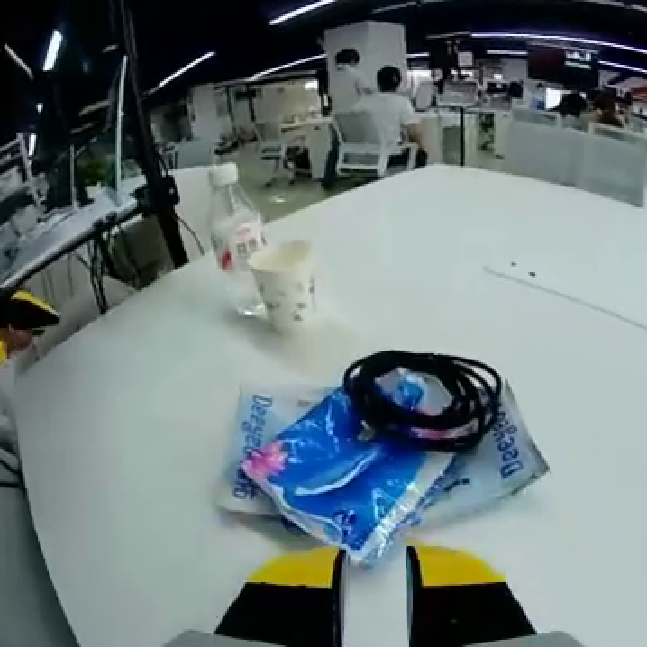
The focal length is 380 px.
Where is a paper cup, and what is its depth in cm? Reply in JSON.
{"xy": [282, 269], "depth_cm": 36.7}
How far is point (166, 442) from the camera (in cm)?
29.3
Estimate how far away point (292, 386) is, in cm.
32.9
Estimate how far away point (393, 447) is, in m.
0.240
